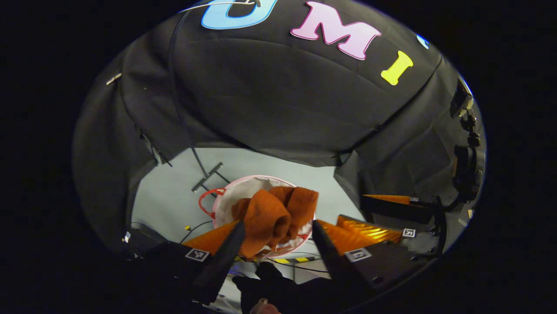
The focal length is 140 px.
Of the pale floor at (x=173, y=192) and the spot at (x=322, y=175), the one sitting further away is the spot at (x=322, y=175).
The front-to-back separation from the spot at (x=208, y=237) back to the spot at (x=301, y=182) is 941 mm.
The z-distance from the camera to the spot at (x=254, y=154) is 1058 mm.
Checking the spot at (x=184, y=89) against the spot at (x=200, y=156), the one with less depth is the spot at (x=184, y=89).
